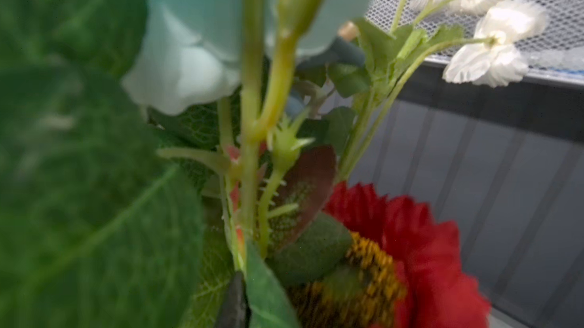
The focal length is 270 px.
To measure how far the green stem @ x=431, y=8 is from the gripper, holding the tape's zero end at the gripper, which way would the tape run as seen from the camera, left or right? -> Right
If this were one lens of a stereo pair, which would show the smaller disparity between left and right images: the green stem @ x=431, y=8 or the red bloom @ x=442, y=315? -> The green stem
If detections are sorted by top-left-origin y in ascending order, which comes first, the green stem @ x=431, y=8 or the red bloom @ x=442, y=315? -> The green stem
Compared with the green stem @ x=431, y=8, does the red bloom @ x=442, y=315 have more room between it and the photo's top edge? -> Yes
